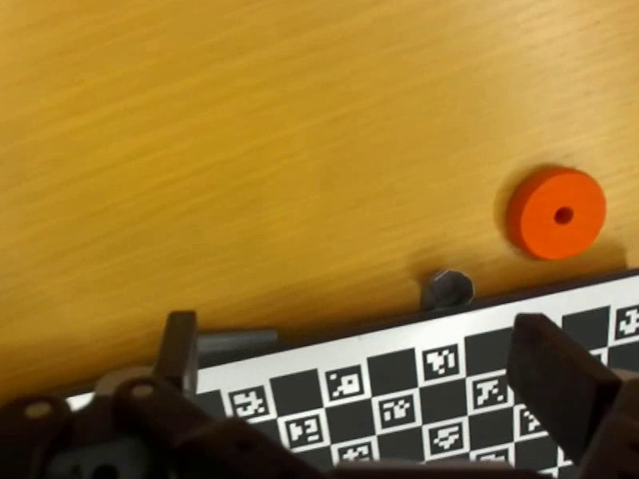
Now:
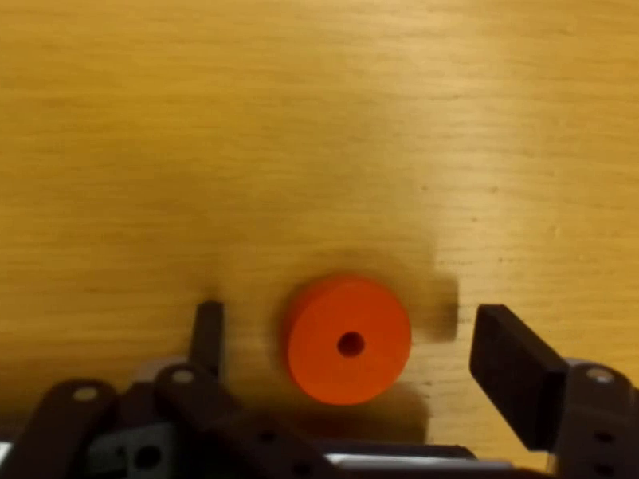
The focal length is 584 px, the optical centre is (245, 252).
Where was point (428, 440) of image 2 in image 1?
[630, 266]
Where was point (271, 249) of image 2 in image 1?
[490, 168]
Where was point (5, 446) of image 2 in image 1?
[365, 336]
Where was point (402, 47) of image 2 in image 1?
[553, 3]
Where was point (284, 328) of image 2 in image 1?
[512, 218]
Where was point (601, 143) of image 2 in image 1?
out of view
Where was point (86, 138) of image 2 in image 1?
[357, 135]
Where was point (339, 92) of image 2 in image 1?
[515, 49]
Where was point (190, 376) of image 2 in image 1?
on the gripper
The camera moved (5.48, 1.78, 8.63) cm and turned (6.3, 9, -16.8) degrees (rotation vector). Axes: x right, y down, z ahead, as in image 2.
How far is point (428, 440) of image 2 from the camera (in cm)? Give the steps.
In image 1: (630, 266)
Lens distortion: small
Without the rotation = (630, 266) rotated by (-6.3, -9, 16.8) degrees = (489, 417)
Disparity in x = 489 - 428 = 61 px
Pixels from centre = 489 - 245 = 244 px
Depth = (focal length * move right - pixels from centre * move ahead) / disparity = (584 * 5.48 - 244 * 8.63) / 61 = (3200.32 - 2105.72) / 61 = 1094.6 / 61 = 17.9 cm
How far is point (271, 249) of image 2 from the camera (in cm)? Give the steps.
In image 1: (490, 168)
Lens distortion: small
Without the rotation = (490, 168) rotated by (-6.3, -9, 16.8) degrees = (392, 292)
Disparity in x = 392 - 271 = 121 px
Pixels from centre = 392 - 245 = 147 px
Depth = (focal length * move right - pixels from centre * move ahead) / disparity = (584 * 5.48 - 147 * 8.63) / 121 = (3200.32 - 1268.61) / 121 = 1931.71 / 121 = 16.0 cm
